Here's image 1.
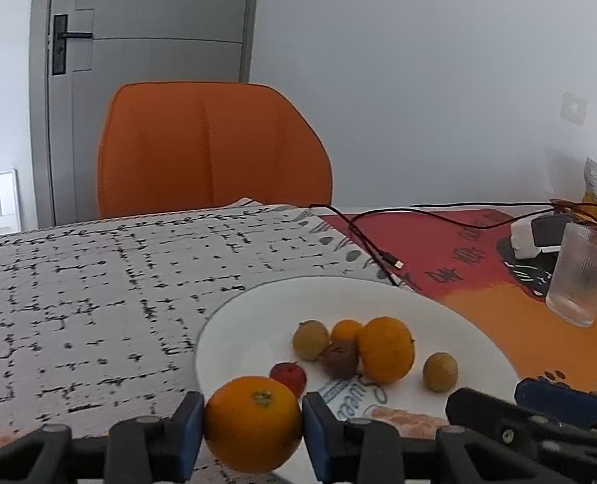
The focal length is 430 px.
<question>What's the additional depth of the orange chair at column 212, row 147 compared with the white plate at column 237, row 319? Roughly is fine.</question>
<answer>54 cm</answer>
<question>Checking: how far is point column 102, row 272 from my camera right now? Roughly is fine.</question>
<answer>36 cm</answer>
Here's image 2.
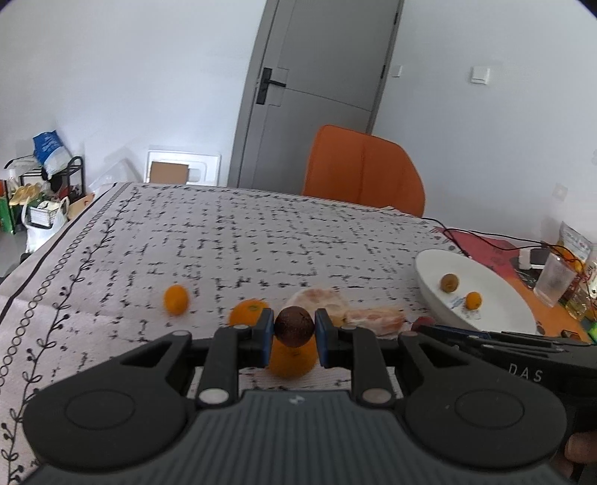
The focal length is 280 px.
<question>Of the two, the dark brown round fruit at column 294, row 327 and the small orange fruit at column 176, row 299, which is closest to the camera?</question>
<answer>the dark brown round fruit</answer>
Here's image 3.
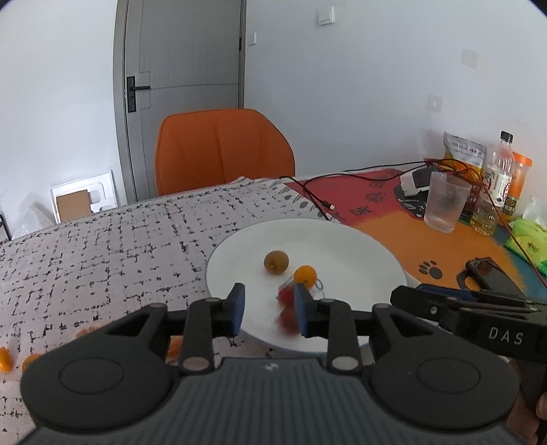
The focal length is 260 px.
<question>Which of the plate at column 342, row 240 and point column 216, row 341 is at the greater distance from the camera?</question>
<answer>the plate at column 342, row 240</answer>
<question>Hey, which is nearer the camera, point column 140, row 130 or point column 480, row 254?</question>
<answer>point column 480, row 254</answer>
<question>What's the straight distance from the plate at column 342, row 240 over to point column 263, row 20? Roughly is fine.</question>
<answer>158 cm</answer>
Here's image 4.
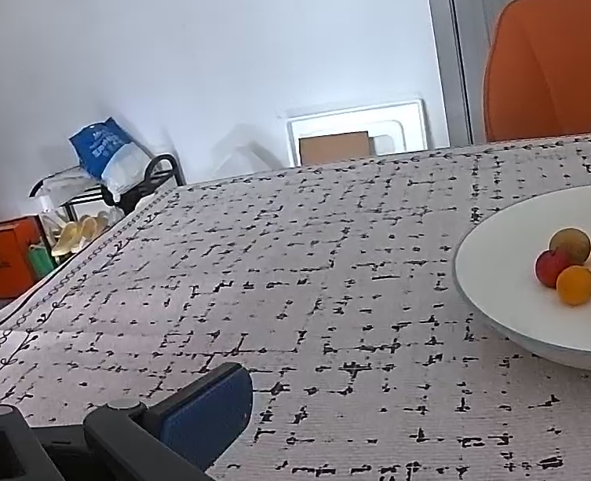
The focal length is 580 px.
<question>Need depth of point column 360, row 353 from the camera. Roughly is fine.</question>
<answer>35 cm</answer>
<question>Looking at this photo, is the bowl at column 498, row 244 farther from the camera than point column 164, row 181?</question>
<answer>no</answer>
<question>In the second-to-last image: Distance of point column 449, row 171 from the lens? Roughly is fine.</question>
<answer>47 cm</answer>
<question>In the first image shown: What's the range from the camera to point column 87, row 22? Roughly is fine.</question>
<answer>130 cm</answer>
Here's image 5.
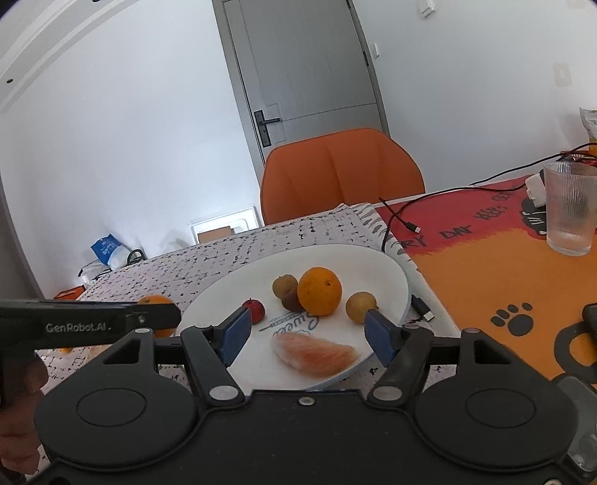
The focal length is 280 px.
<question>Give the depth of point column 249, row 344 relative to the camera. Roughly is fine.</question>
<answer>24 cm</answer>
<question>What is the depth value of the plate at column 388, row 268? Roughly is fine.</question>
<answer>24 cm</answer>
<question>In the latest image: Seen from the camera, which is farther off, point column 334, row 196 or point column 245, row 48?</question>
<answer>point column 245, row 48</answer>
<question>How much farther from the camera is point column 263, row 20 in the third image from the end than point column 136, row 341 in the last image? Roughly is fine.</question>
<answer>112 cm</answer>
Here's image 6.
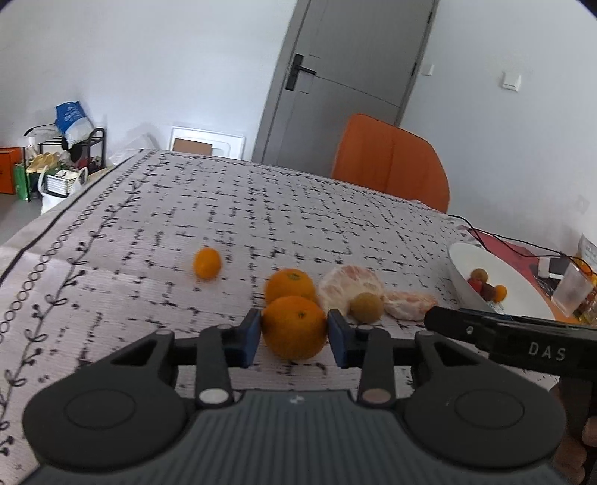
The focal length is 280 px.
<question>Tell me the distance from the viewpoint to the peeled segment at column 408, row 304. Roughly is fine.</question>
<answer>23 cm</answer>
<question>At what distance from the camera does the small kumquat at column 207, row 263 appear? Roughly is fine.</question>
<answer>21 cm</answer>
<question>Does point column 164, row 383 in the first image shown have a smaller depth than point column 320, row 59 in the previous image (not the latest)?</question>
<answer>yes</answer>
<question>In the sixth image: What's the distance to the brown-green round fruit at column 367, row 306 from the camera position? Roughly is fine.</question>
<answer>22 cm</answer>
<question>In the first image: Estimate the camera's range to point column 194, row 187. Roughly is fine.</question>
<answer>78 cm</answer>
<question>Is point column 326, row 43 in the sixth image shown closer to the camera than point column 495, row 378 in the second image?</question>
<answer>no</answer>
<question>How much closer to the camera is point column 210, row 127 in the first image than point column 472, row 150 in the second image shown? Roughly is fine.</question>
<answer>17 cm</answer>
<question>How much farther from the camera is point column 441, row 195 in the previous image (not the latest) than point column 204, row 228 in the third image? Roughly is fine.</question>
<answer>13 cm</answer>
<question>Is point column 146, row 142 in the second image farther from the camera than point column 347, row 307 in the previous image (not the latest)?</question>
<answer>yes</answer>
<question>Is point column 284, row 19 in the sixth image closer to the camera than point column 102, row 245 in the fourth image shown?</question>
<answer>no</answer>
